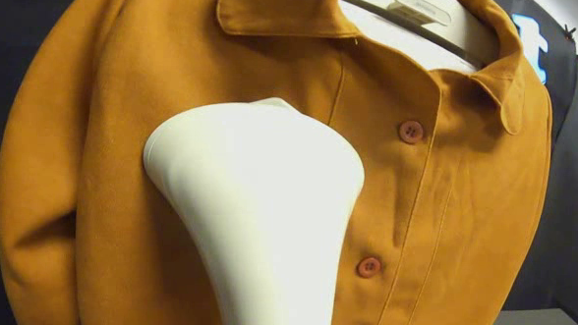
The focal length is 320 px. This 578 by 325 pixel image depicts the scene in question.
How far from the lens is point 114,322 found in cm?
13.5

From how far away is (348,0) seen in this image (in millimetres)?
191

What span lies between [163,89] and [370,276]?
172mm

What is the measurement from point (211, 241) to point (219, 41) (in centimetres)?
10.9

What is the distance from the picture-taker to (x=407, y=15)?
0.194m

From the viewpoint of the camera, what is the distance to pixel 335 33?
14.2 centimetres

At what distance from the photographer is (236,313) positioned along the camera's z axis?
0.094m

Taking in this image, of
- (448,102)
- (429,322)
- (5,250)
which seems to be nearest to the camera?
(5,250)

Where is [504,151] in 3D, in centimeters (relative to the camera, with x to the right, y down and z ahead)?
(16.7, -2.1, 21.2)

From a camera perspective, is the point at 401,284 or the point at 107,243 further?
the point at 401,284

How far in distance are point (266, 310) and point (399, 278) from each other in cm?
13.7

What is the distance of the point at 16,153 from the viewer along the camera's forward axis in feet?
0.391

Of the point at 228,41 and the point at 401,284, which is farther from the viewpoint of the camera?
the point at 401,284

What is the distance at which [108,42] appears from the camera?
12.8 centimetres

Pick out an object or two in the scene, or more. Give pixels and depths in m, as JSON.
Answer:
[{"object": "brown jacket", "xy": [136, 194], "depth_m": 0.136}, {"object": "white garment steamer", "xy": [262, 262], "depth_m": 0.097}]

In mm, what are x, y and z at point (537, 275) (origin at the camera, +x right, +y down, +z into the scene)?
(883, 379, 813)

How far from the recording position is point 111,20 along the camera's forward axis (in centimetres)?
12.8

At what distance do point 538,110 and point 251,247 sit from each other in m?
0.297
